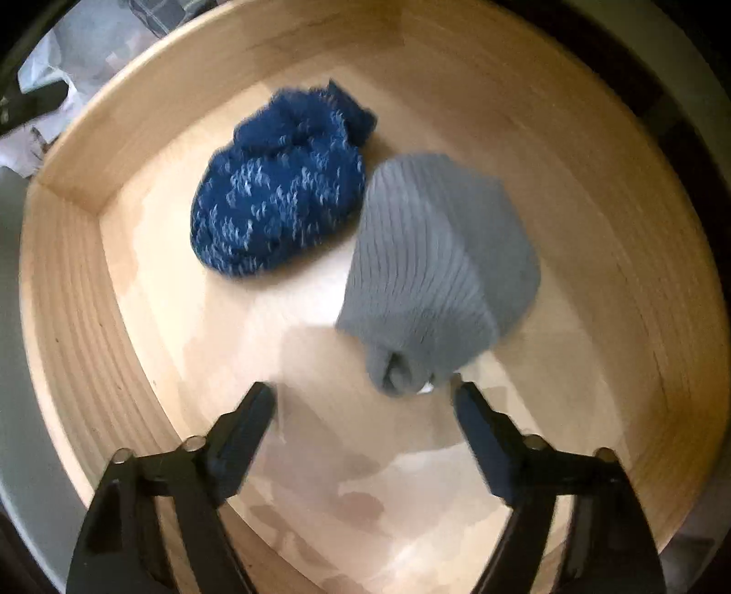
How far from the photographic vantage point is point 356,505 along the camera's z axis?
12.6 cm

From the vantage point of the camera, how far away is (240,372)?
0.130 meters

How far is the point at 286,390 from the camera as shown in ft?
0.427

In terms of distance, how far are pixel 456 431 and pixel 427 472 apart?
2.7 cm

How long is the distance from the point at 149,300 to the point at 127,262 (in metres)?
0.038

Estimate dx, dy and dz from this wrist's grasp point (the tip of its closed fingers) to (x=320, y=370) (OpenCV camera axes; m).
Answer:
(-0.022, -0.007, 0.002)

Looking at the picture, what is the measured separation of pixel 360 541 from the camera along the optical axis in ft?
0.405

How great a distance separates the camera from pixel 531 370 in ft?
0.438

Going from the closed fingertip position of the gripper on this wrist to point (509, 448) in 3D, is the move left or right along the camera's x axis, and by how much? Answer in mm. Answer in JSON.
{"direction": "right", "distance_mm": 42}

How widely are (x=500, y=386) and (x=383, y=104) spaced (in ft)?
0.623

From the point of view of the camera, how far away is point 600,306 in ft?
0.449

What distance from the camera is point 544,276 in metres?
0.140

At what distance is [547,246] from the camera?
0.141 m

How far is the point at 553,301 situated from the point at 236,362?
178mm

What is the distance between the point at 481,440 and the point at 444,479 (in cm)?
6.4

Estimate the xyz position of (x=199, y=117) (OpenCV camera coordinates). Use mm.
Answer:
(-101, -118, 121)

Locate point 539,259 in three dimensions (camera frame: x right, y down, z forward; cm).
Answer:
(10.3, -2.9, 14.1)

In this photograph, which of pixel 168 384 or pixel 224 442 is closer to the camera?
pixel 224 442

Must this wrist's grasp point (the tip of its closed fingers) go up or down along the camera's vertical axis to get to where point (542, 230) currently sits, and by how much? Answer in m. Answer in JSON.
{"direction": "up", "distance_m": 0.085}

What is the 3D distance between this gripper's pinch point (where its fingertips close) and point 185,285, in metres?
0.113

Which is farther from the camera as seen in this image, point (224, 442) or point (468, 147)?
point (468, 147)

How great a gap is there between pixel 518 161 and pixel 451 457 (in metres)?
0.186

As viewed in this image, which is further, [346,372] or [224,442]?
[346,372]

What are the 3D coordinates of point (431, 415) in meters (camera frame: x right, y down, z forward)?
(0.033, 0.052, 0.130)

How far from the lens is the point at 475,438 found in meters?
0.088
